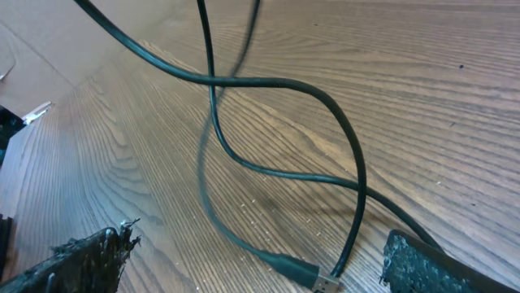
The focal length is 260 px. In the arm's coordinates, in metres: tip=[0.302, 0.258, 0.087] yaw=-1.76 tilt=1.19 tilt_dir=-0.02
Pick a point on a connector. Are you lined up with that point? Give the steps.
Connector: pixel (304, 273)
Spot straight below the gripper: below the picture
Offset right in the picture ≈ -0.005 m
Offset up in the picture ≈ 0.014 m
Picture right, in the arm's axes = (cos(yaw), sin(yaw)) = (cos(-1.76), sin(-1.76)) = (-0.188, -0.982)
Picture up, in the arm's axes = (-sin(yaw), cos(yaw)) = (0.982, -0.188)
Move = offset right × picture right + offset up × picture up = -0.005 × (-0.188, -0.982) + 0.014 × (0.982, -0.188) = (0.015, 0.002) m
Goal = tip + move = (0.302, 0.258) + (0.015, 0.002) = (0.317, 0.260) m
Length of the move = √(0.015² + 0.002²) = 0.015 m
Lined up (within 0.02 m)? 0.015 < 0.02, so yes
